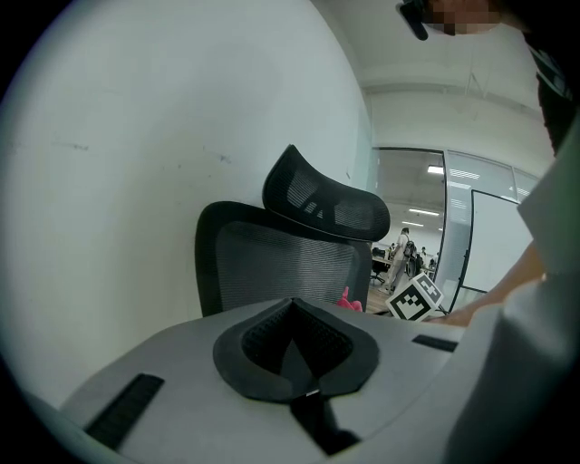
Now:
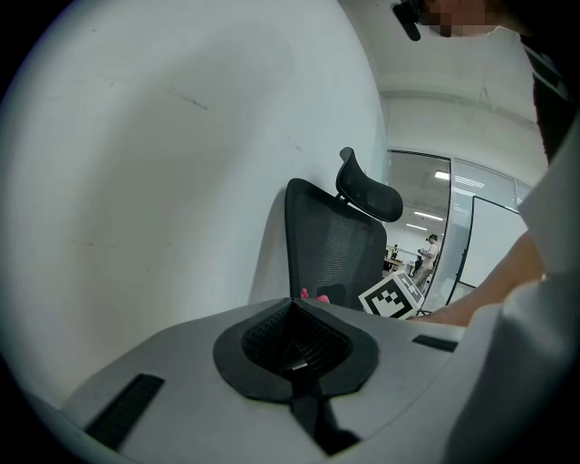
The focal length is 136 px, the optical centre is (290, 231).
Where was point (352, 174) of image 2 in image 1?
[299, 186]
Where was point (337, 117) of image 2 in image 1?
[295, 111]
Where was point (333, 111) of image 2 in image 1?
[286, 105]
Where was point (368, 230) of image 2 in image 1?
[345, 253]
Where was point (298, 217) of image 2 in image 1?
[223, 259]
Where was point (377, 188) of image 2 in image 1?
[351, 197]
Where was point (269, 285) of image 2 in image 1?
hidden
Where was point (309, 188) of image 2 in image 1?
[243, 213]
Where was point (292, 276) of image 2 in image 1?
hidden
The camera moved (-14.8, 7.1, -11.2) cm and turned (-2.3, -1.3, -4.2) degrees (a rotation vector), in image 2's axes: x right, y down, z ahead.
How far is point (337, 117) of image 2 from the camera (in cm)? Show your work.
In image 1: (295, 111)
Lens distortion: too large to triangulate
Depth ≈ 48.0 cm
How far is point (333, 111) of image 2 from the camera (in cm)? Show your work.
In image 1: (286, 105)
Lens distortion: too large to triangulate
Depth ≈ 44.5 cm
